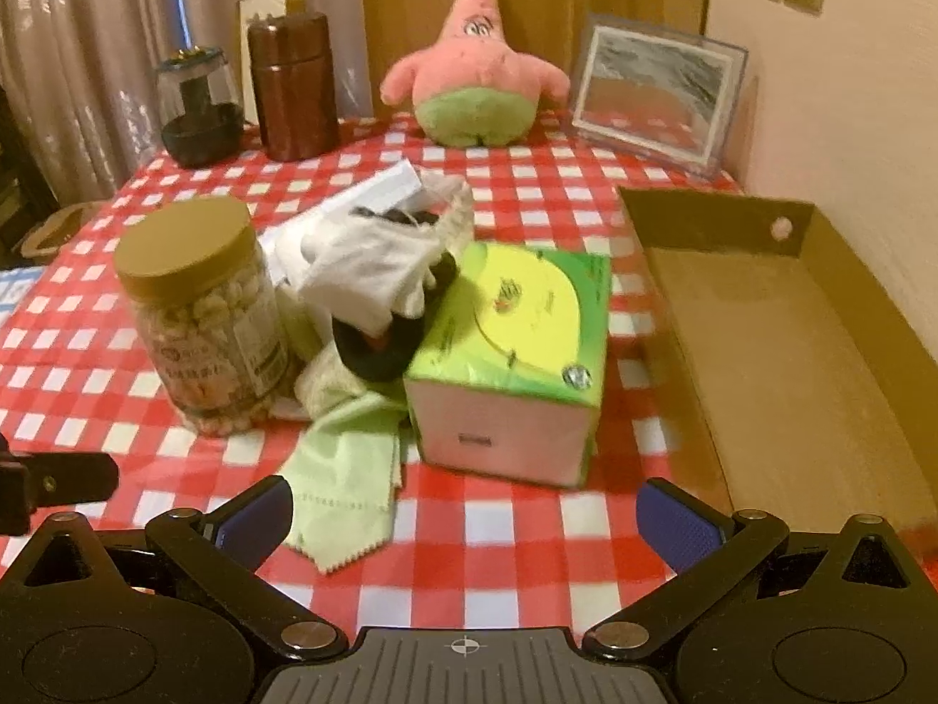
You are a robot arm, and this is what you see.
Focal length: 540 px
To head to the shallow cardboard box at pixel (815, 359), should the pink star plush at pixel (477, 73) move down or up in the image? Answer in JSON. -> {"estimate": "down"}
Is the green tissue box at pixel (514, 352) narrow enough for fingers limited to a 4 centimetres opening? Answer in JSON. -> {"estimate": false}
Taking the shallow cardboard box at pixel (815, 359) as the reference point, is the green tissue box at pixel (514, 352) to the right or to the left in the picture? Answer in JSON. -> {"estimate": "left"}
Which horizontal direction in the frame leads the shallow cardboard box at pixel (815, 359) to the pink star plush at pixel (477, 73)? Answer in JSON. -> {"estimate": "left"}
